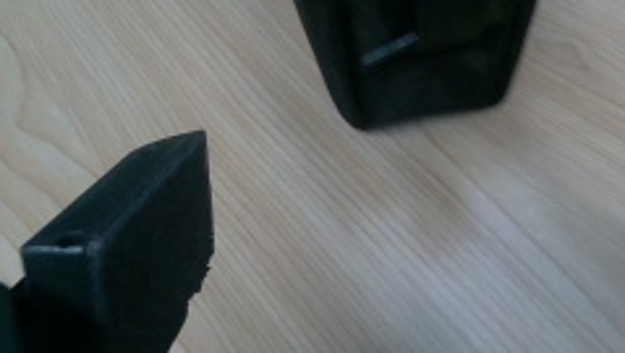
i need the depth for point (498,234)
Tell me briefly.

Close to 16.0 centimeters.

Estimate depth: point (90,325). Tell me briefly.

Around 6.9 centimeters.

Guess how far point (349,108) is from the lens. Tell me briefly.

Close to 17.9 centimeters.

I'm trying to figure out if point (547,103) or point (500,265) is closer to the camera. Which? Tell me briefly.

The nearer one is point (500,265).

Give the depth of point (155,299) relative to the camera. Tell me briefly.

8.1 centimeters or so.

